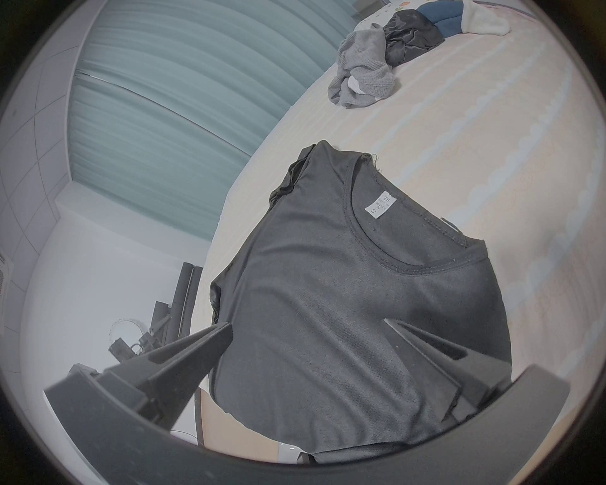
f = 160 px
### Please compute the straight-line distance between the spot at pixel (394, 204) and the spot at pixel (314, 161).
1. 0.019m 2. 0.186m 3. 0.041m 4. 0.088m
2. 0.186m

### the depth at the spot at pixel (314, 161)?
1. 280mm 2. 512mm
1. 280mm

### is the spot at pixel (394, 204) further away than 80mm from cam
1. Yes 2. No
1. Yes

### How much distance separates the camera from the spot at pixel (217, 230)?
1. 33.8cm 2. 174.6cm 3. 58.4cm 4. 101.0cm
4. 101.0cm

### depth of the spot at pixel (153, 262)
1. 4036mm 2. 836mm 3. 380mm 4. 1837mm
4. 1837mm

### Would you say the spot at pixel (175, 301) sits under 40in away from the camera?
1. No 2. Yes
1. No

